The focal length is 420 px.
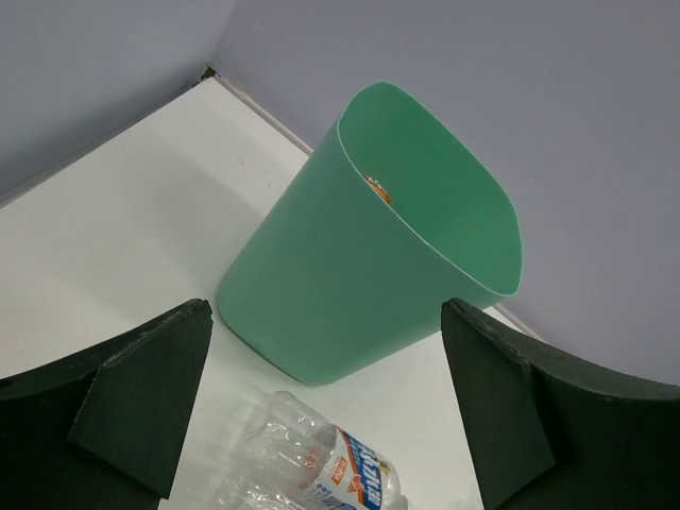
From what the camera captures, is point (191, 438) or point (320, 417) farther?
point (320, 417)

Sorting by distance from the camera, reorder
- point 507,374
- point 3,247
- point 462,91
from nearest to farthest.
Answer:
point 507,374
point 3,247
point 462,91

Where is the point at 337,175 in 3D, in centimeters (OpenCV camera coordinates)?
(-0.4, -6.1, 30.0)

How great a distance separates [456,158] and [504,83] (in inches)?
9.95

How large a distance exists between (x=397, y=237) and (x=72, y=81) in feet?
1.211

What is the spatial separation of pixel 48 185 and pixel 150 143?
145 mm

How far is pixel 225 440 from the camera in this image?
15.32 inches

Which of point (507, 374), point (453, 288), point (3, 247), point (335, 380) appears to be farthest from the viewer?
point (335, 380)

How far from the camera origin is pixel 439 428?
1.854ft

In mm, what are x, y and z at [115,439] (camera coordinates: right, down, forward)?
(-48, 38, 87)

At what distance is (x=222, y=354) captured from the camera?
43.4 cm

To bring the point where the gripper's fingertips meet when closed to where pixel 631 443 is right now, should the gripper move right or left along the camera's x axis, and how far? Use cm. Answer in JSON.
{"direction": "right", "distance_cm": 4.4}

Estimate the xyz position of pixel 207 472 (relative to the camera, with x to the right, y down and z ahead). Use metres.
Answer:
(-0.120, 0.187, 0.365)

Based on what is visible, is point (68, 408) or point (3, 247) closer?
point (68, 408)

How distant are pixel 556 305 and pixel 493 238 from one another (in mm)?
529

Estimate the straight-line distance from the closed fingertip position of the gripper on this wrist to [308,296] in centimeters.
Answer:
21.9

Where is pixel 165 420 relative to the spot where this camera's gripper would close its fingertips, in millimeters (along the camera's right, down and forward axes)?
(-42, 27, -38)

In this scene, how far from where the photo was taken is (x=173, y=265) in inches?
17.96

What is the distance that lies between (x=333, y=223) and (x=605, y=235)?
0.638m

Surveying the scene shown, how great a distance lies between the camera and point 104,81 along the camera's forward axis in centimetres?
46.3

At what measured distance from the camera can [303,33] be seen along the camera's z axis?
0.655 metres

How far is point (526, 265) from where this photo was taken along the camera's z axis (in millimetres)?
819

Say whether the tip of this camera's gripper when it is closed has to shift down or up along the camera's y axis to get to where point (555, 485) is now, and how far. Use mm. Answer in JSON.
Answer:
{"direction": "down", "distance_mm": 24}

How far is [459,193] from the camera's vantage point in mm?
475

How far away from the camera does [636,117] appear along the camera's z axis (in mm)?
607

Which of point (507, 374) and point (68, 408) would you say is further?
point (507, 374)

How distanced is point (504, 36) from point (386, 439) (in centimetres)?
57.0
